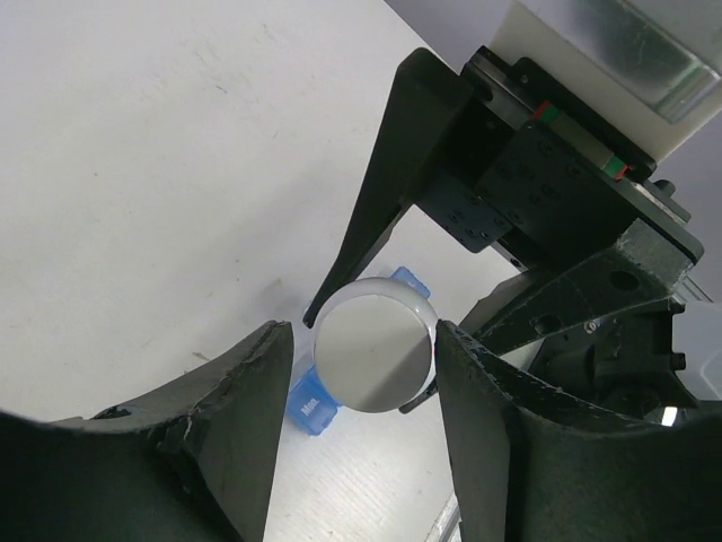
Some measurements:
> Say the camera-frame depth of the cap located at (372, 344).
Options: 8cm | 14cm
14cm
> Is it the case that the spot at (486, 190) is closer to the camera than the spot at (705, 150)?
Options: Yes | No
Yes
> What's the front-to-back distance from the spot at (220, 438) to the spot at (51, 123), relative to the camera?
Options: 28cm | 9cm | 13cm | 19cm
28cm
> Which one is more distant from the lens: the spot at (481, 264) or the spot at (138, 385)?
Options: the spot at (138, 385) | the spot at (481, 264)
the spot at (481, 264)
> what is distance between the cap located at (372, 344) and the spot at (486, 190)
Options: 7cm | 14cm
7cm
